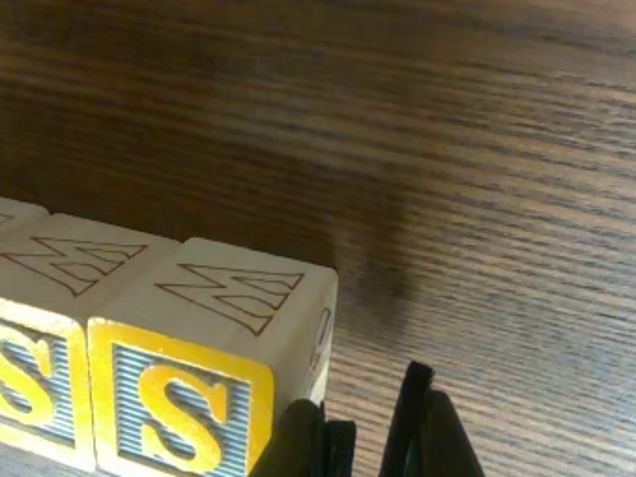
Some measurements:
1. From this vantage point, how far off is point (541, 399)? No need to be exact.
11 centimetres
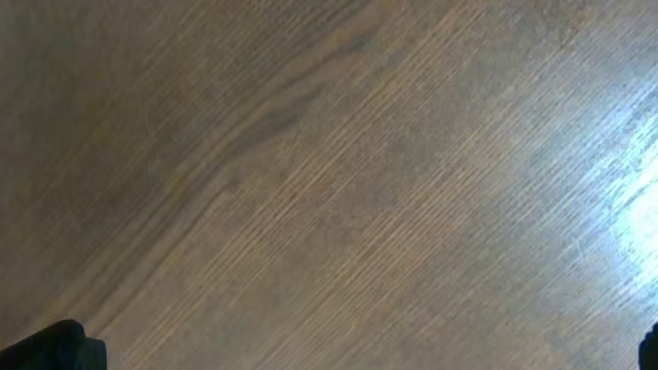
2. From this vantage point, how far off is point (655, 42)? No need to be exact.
25 centimetres
